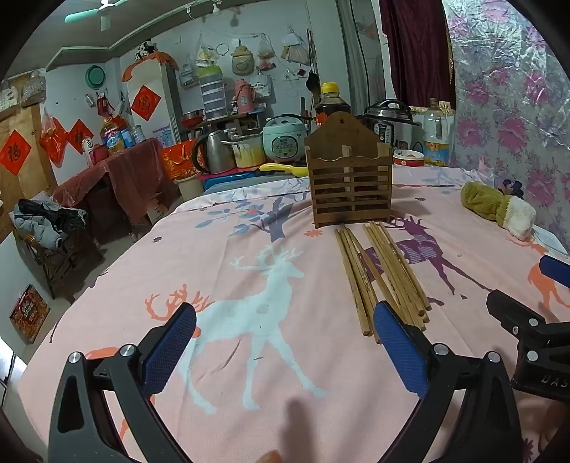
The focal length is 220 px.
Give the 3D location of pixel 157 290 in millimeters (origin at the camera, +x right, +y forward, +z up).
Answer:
(-180, 266, -68)

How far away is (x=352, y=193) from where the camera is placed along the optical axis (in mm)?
347

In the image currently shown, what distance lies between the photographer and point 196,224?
466 millimetres

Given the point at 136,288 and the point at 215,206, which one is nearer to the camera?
the point at 136,288

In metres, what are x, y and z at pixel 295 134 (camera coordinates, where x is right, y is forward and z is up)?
(0.043, 0.878, 0.472)

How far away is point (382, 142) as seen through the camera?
33.9 cm

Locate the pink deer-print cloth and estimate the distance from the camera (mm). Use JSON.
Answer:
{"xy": [249, 249], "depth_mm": 332}

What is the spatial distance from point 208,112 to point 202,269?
6.903 ft

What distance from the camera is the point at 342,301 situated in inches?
8.63

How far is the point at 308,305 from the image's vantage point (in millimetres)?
221

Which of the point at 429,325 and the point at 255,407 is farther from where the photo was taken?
the point at 429,325

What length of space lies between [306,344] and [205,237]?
0.29 metres

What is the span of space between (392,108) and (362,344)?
1071 mm

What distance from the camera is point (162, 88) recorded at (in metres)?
1.60

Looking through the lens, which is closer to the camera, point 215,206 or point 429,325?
point 429,325

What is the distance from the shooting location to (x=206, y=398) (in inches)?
5.35

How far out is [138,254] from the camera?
37.4 cm

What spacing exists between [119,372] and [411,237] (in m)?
0.36

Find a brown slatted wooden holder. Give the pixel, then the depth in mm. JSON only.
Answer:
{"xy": [351, 185], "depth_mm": 341}
